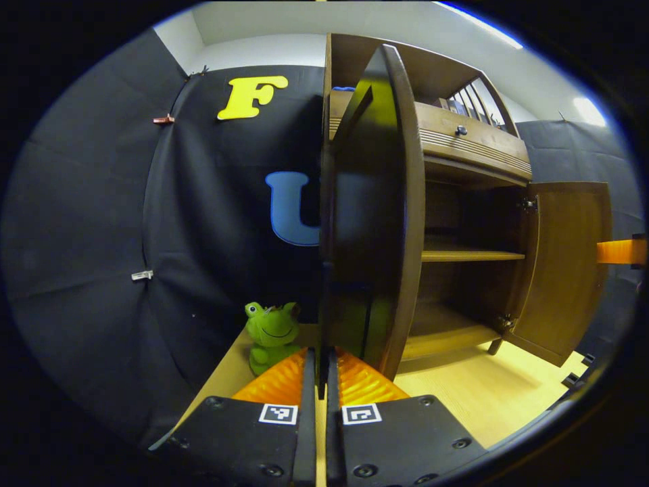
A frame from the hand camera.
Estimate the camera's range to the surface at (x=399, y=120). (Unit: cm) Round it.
About 10 cm
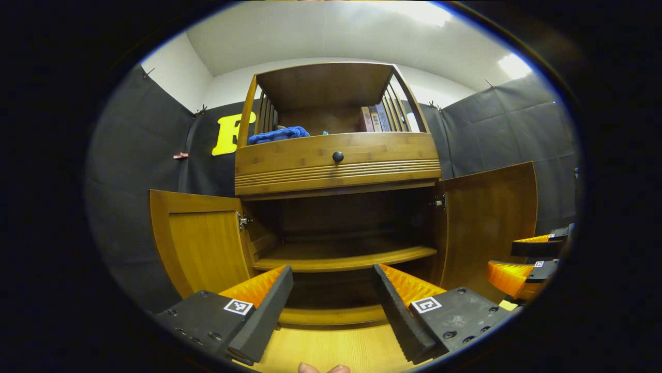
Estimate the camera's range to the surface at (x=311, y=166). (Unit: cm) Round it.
About 39 cm
